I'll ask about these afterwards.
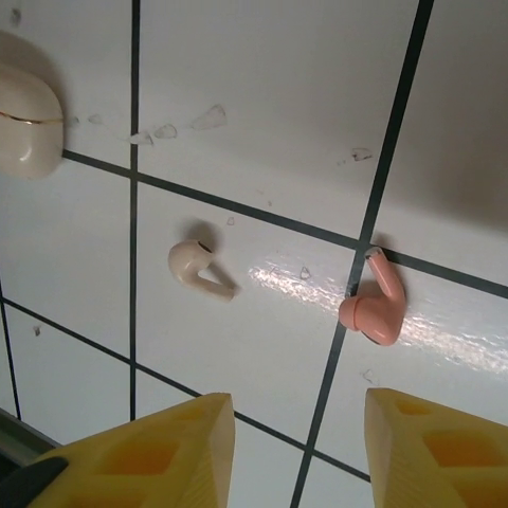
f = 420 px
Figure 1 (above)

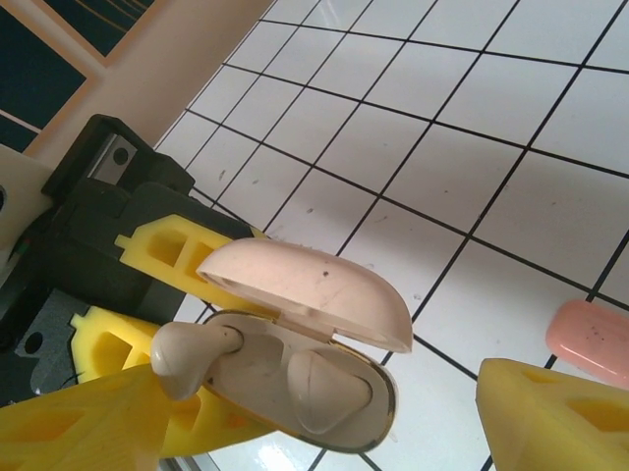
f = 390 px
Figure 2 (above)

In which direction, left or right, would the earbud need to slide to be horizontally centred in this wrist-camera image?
Right

